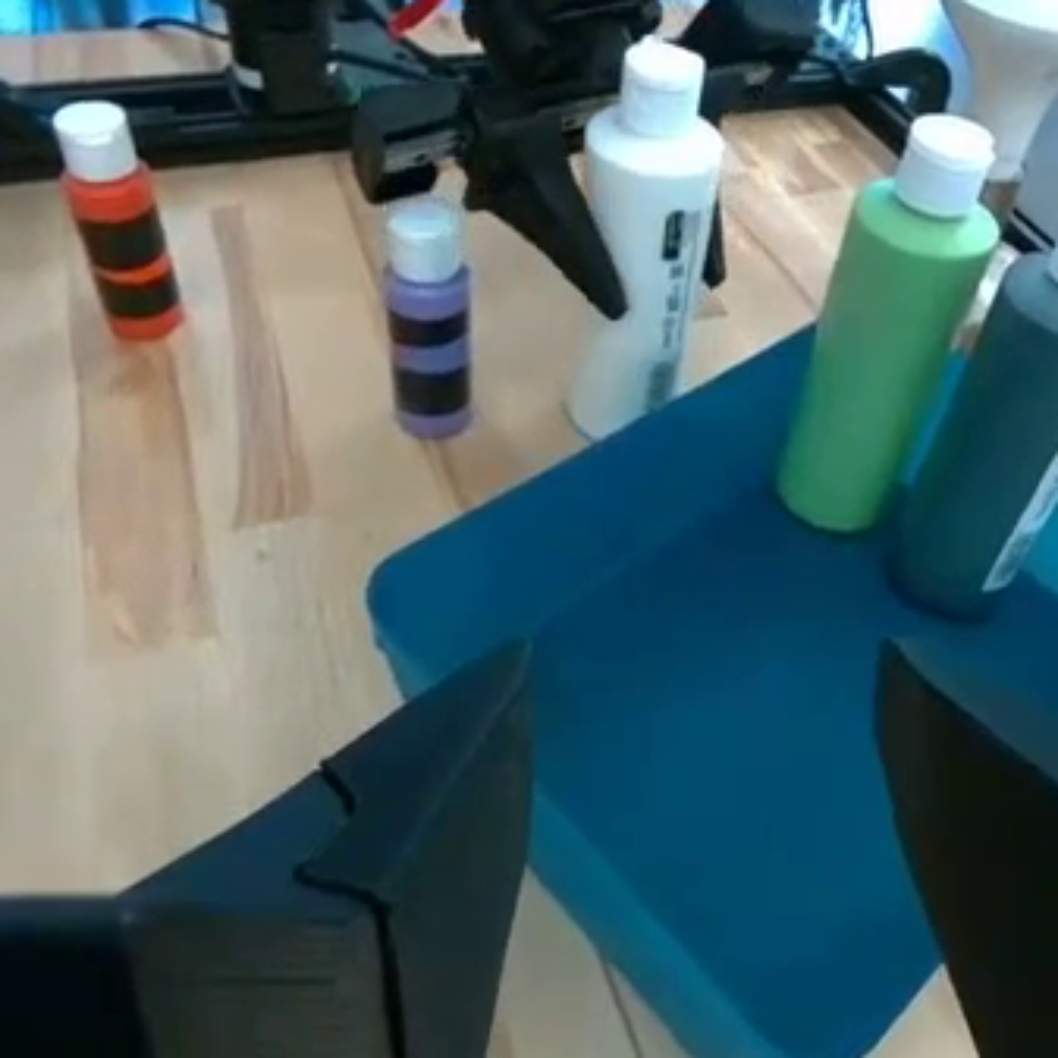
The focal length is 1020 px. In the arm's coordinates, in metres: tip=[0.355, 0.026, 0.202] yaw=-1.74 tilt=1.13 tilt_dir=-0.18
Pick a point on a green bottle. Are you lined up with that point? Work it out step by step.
Green bottle: at (921, 240)
Spot straight below the gripper: below the picture
Gap right in the picture ≈ 0.084 m
Gap up in the picture ≈ 0.229 m
Picture right, in the arm's axes = (cos(yaw), sin(yaw)) = (cos(-1.74), sin(-1.74)) = (-0.168, -0.986)
Picture up, in the arm's axes = (-sin(yaw), cos(yaw)) = (0.986, -0.168)
Move = gap right * picture right + gap up * picture up = 0.084 * (-0.168, -0.986) + 0.229 * (0.986, -0.168) = (0.212, -0.121) m
Target = tip + move = (0.355, 0.026) + (0.212, -0.121) = (0.567, -0.095) m
Length of the move = sqrt(0.212^2 + (-0.121)^2) = 0.244 m
Lined up (within 0.02 m)? 0.244 >= 0.02, so no
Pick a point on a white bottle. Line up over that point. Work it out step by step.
White bottle: at (648, 145)
Spot straight below the gripper: below the picture
Gap right in the picture ≈ -0.004 m
Gap up in the picture ≈ 0.281 m
Picture right, in the arm's axes = (cos(yaw), sin(yaw)) = (cos(-1.74), sin(-1.74)) = (-0.168, -0.986)
Picture up, in the arm's axes = (-sin(yaw), cos(yaw)) = (0.986, -0.168)
Move = gap right * picture right + gap up * picture up = -0.004 * (-0.168, -0.986) + 0.281 * (0.986, -0.168) = (0.278, -0.043) m
Target = tip + move = (0.355, 0.026) + (0.278, -0.043) = (0.633, -0.017) m
Length of the move = sqrt(0.278^2 + (-0.043)^2) = 0.281 m
Lined up already (within 0.02 m)? 0.281 >= 0.02, so no
